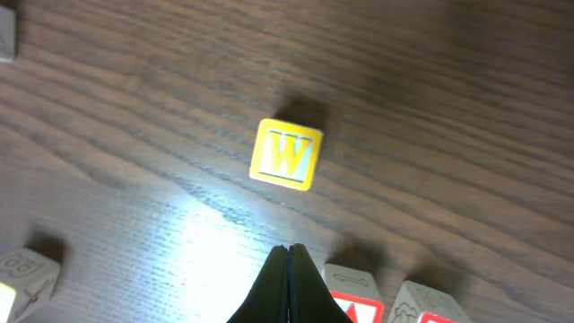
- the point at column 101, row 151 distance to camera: 18 centimeters
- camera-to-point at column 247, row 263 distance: 18 centimeters
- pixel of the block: column 353, row 296
